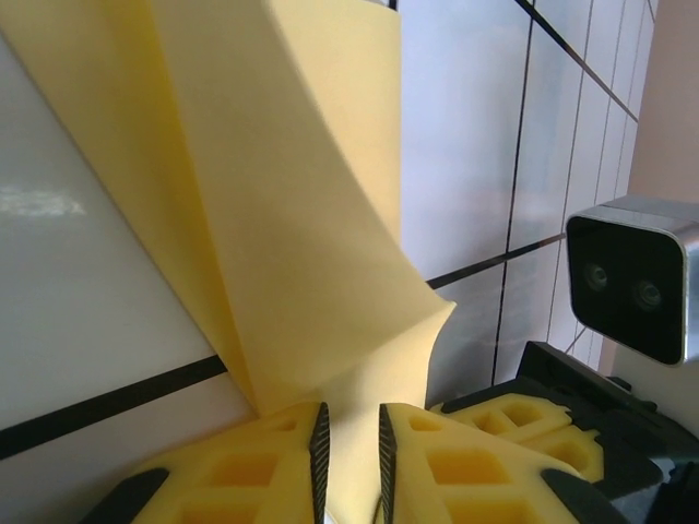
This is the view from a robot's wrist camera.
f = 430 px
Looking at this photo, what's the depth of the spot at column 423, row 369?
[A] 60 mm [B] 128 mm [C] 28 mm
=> [B] 128 mm
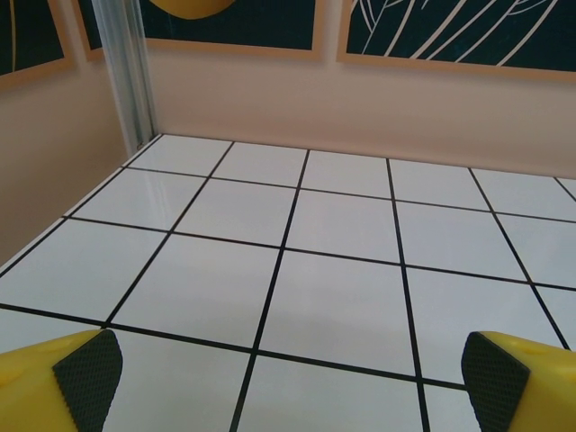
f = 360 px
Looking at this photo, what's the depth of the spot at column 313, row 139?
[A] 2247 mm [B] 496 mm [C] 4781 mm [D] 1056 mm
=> [B] 496 mm
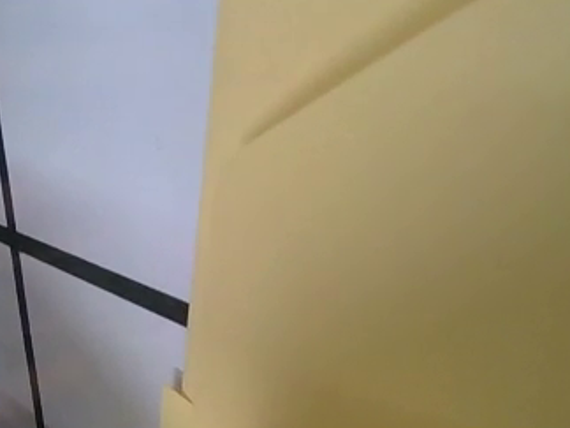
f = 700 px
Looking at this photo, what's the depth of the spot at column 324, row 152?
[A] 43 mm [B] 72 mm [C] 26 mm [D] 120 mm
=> [B] 72 mm
